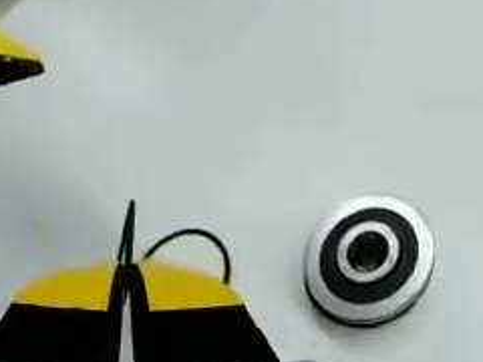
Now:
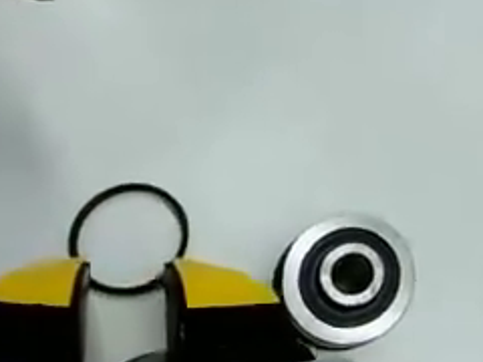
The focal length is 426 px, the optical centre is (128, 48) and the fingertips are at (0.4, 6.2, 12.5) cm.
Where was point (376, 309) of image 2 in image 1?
[397, 280]
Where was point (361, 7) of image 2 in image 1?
out of view
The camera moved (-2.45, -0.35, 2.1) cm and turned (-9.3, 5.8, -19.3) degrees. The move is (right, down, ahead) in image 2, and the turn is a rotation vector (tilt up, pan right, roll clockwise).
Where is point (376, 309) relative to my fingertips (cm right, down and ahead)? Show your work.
Same point in image 1: (397, 280)
Lens distortion: too large to triangulate
Depth by eye ≈ 8.7 cm
Right of the camera ≈ 6.9 cm
Down from the camera ≈ 7.3 cm
From the fingertips = (right, down, depth) - fingertips = (6.9, 7.3, 8.7) - (0.4, 6.2, 12.5) = (6.5, 1.1, -3.8) cm
Between the fingers? no
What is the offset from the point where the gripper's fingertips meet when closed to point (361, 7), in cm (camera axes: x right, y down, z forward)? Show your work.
Same point in image 1: out of view, so can't triangulate
Depth by eye ≈ 20.3 cm
Right of the camera ≈ 12.4 cm
Down from the camera ≈ -2.2 cm
From the fingertips = (right, down, depth) - fingertips = (12.4, -2.2, 20.3) - (0.4, 6.2, 12.5) = (12.0, -8.4, 7.8) cm
Between the fingers? no
